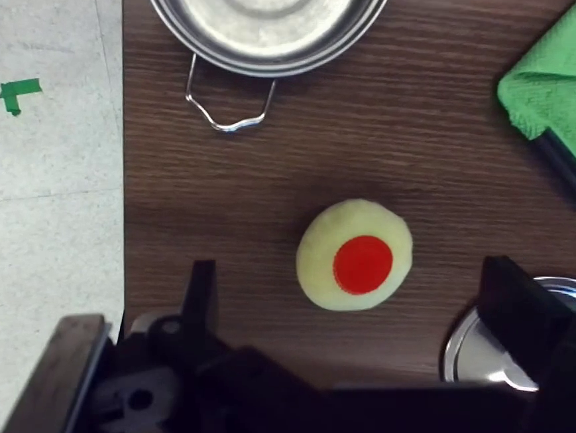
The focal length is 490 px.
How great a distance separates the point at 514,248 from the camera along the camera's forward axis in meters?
0.26

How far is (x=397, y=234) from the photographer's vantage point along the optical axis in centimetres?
21.1

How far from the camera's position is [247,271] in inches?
9.93

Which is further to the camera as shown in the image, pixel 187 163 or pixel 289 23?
pixel 187 163

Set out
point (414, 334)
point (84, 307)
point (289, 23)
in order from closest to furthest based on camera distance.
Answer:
point (289, 23) < point (414, 334) < point (84, 307)

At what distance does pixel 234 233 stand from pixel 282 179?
3.7 cm

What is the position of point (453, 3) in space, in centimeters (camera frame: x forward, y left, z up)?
(22.3, -7.4, 9.6)

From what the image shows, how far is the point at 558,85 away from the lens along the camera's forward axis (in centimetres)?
23.1

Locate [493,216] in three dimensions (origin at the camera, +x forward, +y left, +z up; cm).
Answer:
(25.1, -10.4, 0.0)

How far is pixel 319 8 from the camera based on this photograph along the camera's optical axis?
21.1cm

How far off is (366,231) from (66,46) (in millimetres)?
829

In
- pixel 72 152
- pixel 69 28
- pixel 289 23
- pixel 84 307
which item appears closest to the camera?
pixel 289 23

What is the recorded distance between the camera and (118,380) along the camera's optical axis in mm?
94

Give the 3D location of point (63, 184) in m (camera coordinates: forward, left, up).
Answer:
(0.918, 0.430, 0.062)

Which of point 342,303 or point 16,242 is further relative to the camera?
point 16,242

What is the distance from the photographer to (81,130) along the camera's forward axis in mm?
893

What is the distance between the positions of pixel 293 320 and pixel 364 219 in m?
0.08

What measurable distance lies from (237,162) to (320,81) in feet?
0.18

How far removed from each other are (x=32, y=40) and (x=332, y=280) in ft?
2.80

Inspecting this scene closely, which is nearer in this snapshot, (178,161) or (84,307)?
(178,161)

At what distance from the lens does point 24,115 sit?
87.8cm

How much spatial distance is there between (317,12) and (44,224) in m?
0.88

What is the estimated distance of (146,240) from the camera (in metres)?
0.24
